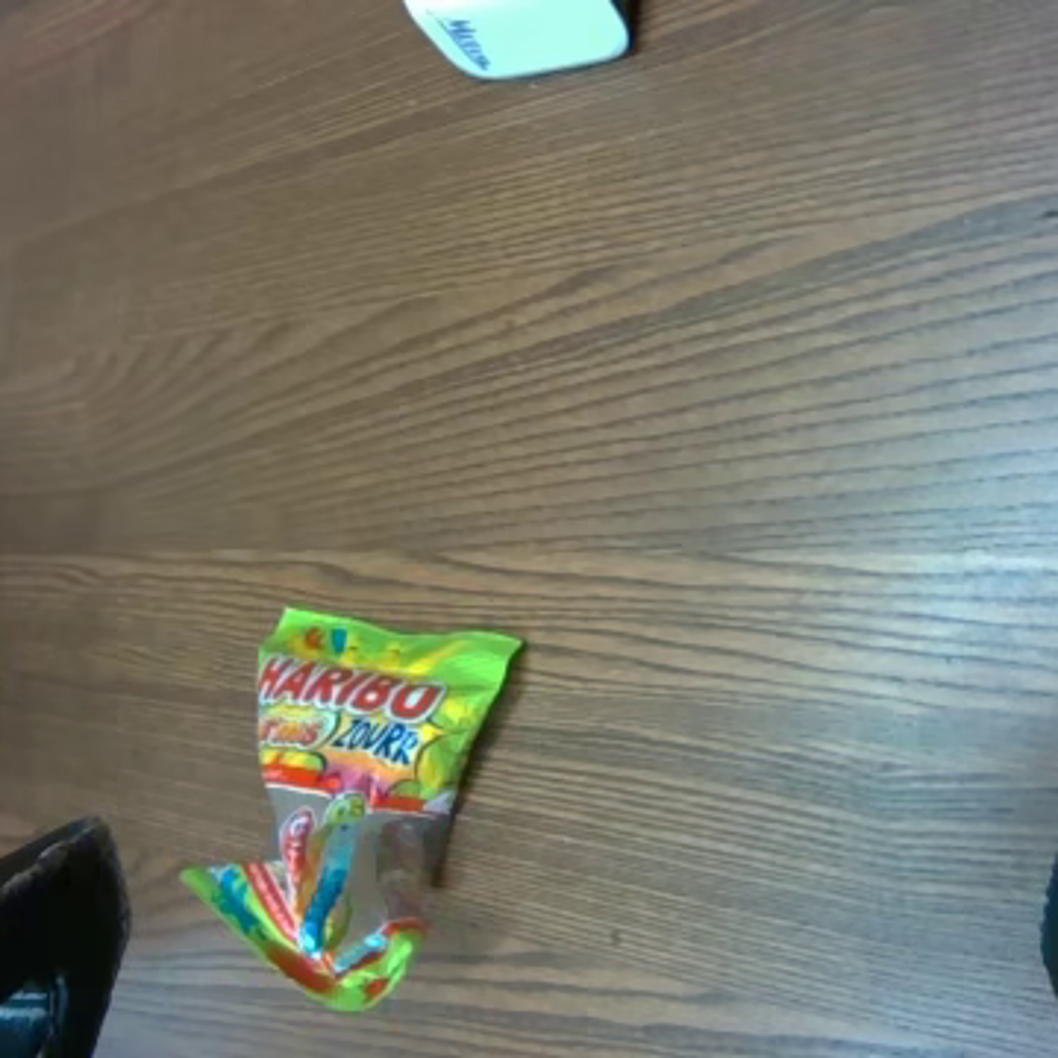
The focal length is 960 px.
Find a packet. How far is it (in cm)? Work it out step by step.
Position in the image: (374, 695)
Edge pixels: (281, 969), (393, 634)
Span in the image = √((393 − 281)² + (969 − 634)²) = 353 px
Real span ≈ 14.5 cm
Distance = focal length × real span / span in the image = 960 × 14.5 / 353 = 39.4 cm
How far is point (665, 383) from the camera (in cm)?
38.4
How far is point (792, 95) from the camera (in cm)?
36.6
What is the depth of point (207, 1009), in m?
0.489
